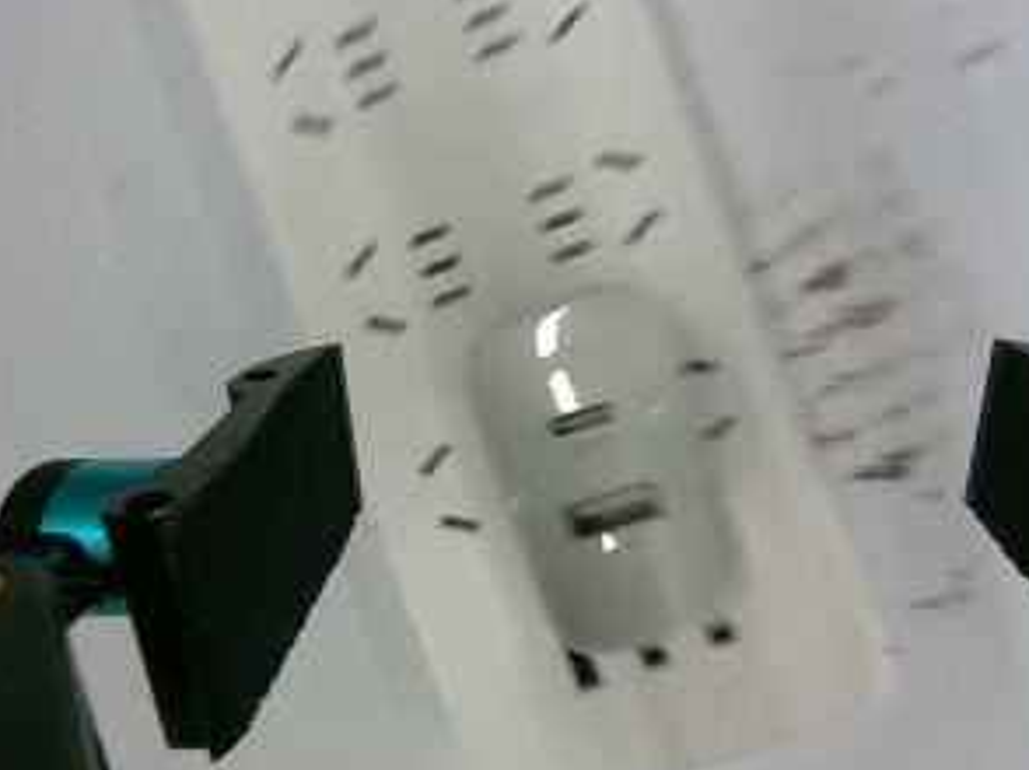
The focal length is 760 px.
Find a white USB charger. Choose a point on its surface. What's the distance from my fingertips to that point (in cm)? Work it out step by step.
Where the fingertips would meet: pixel (647, 428), depth: about 11.2 cm
White USB charger: pixel (603, 467), depth: about 14.8 cm
Ahead = object depth - fingertip depth = 14.8 - 11.2 = 3.6 cm
Right of the fingertips: about -0.6 cm
Down from the fingertips: about 1.0 cm
Straight-line distance = sqrt(ahead^2 + right^2 + down^2) = sqrt(3.6^2 + (-0.6)^2 + 1.0^2) = 3.8 cm
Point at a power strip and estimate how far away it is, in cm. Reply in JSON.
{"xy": [477, 229], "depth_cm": 14.8}
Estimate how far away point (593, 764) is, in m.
0.15
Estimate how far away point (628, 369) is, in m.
0.15
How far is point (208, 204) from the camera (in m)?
0.18
